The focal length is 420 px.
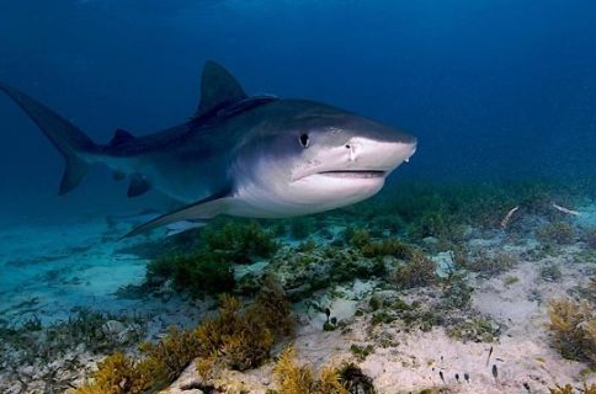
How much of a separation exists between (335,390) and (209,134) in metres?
3.22

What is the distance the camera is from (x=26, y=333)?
4821 millimetres

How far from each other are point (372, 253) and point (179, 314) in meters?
2.45

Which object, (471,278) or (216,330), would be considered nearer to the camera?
(216,330)

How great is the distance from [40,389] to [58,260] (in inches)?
377

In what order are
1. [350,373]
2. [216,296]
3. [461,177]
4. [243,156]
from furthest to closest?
1. [461,177]
2. [216,296]
3. [243,156]
4. [350,373]

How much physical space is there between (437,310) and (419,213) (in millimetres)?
5853

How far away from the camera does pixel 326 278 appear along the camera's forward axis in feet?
16.1

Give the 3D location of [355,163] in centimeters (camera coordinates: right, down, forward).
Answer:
(42, -25, 306)

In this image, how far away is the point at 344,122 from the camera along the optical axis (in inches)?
125

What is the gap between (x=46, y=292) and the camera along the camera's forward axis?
25.3 feet

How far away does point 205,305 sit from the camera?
5.00 m

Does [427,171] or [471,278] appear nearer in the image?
[471,278]

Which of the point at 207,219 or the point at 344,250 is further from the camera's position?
the point at 344,250

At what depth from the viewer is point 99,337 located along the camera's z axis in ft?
14.1

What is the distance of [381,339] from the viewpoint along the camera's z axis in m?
3.54

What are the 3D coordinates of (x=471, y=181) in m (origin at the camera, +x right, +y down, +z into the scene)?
(7.80, -0.70, 18.64)

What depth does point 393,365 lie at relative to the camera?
318cm

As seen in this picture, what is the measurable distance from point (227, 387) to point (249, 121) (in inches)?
98.9

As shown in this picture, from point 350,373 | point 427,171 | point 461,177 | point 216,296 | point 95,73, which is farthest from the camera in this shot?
point 95,73

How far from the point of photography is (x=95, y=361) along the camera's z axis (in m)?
3.93

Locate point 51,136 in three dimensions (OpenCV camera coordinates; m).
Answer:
(-3.92, -0.98, 6.98)

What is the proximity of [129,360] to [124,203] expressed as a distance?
92.1 ft
